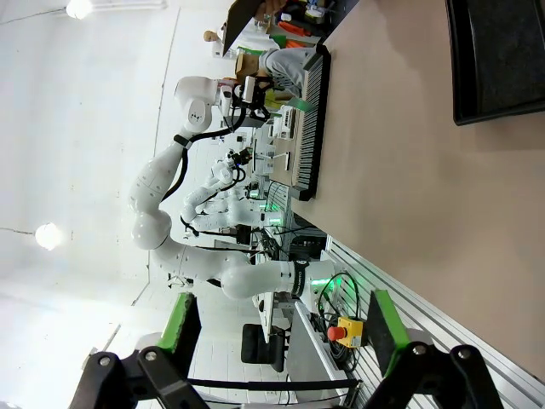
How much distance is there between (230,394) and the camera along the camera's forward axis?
118.34 inches

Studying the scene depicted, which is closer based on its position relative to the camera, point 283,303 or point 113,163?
point 283,303

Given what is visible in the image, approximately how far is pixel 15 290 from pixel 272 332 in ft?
14.84

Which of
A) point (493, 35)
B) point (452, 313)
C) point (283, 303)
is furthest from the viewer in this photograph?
point (283, 303)

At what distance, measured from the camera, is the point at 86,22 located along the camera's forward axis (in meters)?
4.19

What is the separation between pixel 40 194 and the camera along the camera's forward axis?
15.327ft

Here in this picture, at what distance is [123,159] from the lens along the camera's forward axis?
16.403ft

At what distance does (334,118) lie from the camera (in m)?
0.78

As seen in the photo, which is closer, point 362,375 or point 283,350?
point 362,375

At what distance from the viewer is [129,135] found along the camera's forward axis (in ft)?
16.16

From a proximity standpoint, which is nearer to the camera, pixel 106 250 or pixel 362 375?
pixel 362 375

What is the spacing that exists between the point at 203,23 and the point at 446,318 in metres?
5.85

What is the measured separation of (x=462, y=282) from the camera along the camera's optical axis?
28.6 cm

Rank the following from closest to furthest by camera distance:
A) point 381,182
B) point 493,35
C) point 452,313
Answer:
point 493,35, point 452,313, point 381,182

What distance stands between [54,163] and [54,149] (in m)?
0.26

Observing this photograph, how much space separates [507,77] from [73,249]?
6.48 metres

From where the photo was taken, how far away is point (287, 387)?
645 millimetres

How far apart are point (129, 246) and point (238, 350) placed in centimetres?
297.2

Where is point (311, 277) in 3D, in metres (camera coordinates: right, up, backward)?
(0.126, -0.218, -1.023)

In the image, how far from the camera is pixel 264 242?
2.67m

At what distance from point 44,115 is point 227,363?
5332 millimetres

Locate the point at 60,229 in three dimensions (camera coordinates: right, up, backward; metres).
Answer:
(-4.158, -0.316, -4.951)

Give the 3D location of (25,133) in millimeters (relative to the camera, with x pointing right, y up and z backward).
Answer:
(-4726, 1523, -4300)
